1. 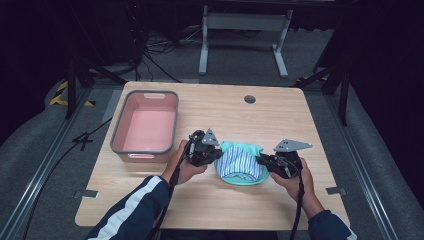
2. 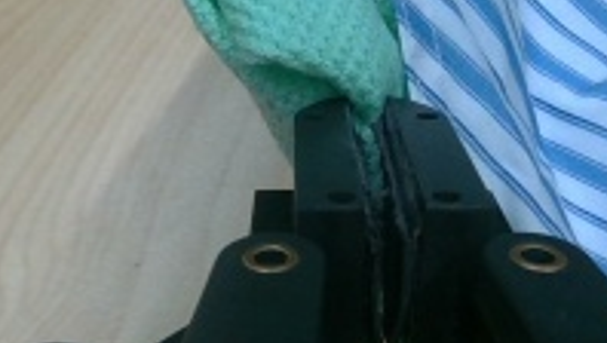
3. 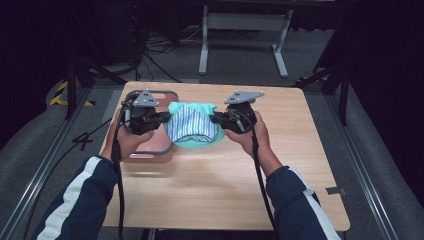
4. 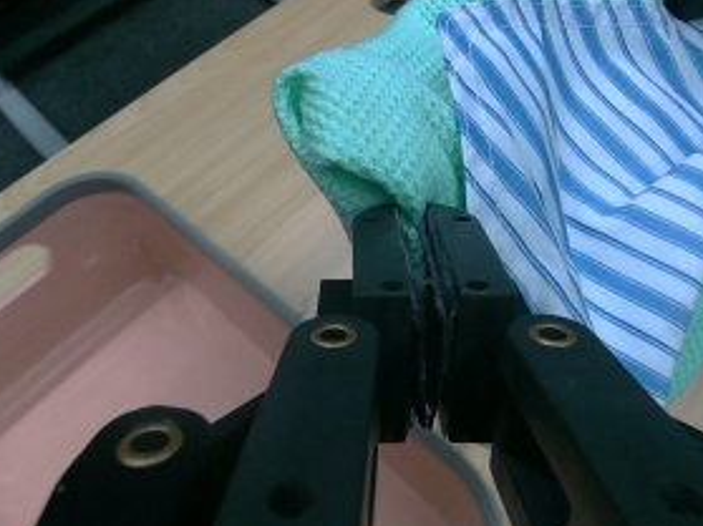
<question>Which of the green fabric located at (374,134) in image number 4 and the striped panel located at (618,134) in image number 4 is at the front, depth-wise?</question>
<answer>the green fabric</answer>
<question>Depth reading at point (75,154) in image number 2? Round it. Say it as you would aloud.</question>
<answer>twenty centimetres</answer>
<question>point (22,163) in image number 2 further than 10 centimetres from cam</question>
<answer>yes</answer>
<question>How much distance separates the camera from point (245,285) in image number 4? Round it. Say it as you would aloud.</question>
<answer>twenty-four centimetres</answer>
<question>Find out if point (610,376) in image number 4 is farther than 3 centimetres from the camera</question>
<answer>yes</answer>
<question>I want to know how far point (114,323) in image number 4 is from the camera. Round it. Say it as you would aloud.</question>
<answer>thirty-three centimetres</answer>
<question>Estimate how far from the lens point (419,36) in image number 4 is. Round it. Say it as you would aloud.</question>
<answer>thirteen centimetres</answer>
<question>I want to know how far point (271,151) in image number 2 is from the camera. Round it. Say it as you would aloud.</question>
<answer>nineteen centimetres</answer>
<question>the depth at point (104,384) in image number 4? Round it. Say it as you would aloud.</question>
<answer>thirty-one centimetres</answer>
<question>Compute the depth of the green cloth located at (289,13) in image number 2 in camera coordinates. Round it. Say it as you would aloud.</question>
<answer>ten centimetres</answer>
